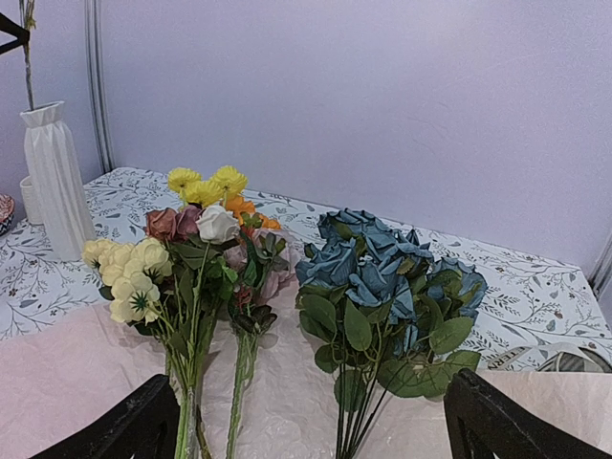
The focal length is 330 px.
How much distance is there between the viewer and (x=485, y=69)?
40.3 centimetres

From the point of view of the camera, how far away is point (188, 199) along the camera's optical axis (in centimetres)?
44.9

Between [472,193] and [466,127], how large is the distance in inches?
4.50

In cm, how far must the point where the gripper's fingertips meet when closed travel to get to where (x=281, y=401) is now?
21.0

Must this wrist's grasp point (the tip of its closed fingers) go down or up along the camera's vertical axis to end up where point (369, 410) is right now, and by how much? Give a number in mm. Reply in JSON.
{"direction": "down", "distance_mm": 119}

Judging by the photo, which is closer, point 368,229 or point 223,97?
point 368,229

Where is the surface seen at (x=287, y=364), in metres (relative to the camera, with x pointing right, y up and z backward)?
(-0.020, -0.139, -0.310)

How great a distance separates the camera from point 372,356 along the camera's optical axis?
0.29m

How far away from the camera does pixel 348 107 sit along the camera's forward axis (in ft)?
1.69

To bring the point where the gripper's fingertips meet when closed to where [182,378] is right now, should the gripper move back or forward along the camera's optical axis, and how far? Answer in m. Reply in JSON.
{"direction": "forward", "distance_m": 0.166}

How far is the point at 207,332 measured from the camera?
31.2cm

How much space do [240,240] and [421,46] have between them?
389mm

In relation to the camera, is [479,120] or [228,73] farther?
[228,73]

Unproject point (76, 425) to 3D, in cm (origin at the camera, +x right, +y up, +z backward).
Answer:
(-21.5, -18.3, -20.9)

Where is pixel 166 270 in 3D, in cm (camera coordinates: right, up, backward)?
(-15.3, -4.6, -33.1)

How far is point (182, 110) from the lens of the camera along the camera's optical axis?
24.80 inches

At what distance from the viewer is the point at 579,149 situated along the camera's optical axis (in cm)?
39.2

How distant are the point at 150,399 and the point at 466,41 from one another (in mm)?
538

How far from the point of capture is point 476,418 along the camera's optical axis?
75mm

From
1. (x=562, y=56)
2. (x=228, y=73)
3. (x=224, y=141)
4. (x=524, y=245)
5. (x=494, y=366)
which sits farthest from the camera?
(x=224, y=141)

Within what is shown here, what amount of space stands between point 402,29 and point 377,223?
310 millimetres

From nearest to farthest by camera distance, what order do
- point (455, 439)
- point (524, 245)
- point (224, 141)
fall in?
point (455, 439), point (524, 245), point (224, 141)

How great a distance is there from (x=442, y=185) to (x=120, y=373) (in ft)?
1.76

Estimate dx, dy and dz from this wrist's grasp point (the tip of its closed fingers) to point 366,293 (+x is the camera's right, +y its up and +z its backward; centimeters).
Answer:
(5.5, -0.9, -20.7)

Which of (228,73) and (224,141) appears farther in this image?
(224,141)

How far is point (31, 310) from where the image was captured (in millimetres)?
323

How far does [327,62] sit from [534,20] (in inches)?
13.56
